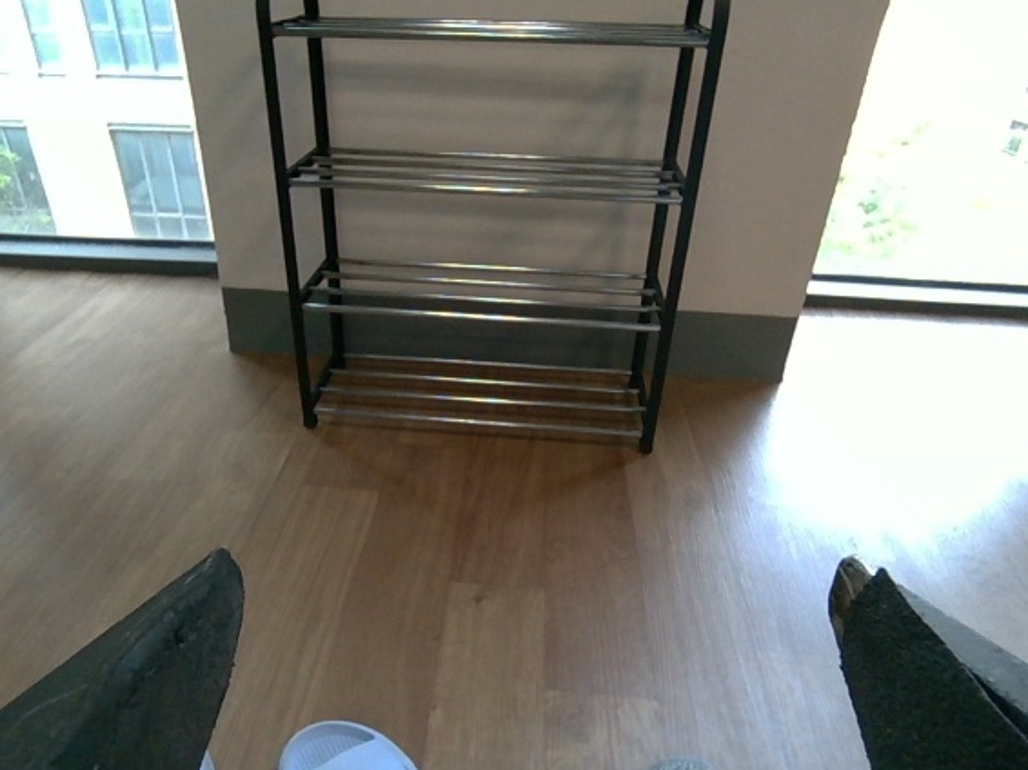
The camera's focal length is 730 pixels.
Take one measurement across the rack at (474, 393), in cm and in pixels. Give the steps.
Physical size ≈ 52.9 cm
Edge pixels: (278, 214), (692, 214)
Size in pixels = 692 - 278 = 414 px
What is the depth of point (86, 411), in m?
1.075
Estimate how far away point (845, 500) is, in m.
0.907
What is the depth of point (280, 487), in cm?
91.9
